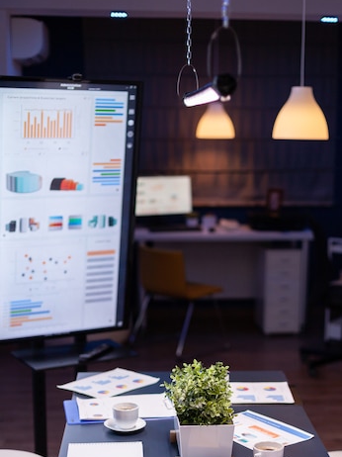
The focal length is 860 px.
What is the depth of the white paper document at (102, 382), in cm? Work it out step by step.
Edge pixels: (62, 389), (155, 377)
True size ≈ 35.3 cm
Size in the image = √((155 − 62)² + (389 − 377)²) = 94 px
Depth = focal length × true size ÷ size in the image = 860 × 35.3 ÷ 94 = 323.0 cm
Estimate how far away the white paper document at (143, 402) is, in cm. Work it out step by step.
Edge pixels: (77, 409), (172, 405)
True size ≈ 32.8 cm
Size in the image = √((172 − 77)² + (409 − 405)²) = 95 px
Depth = focal length × true size ÷ size in the image = 860 × 32.8 ÷ 95 = 296.9 cm
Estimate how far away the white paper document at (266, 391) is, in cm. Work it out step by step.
Edge pixels: (231, 393), (291, 392)
True size ≈ 22.0 cm
Size in the image = √((291 − 231)² + (393 − 392)²) = 60 px
Depth = focal length × true size ÷ size in the image = 860 × 22.0 ÷ 60 = 315.3 cm
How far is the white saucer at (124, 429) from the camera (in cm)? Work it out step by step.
Edge pixels: (103, 425), (146, 425)
True size ≈ 13.7 cm
Size in the image = 146 − 103 = 43 px
Depth = focal length × true size ÷ size in the image = 860 × 13.7 ÷ 43 = 274.0 cm
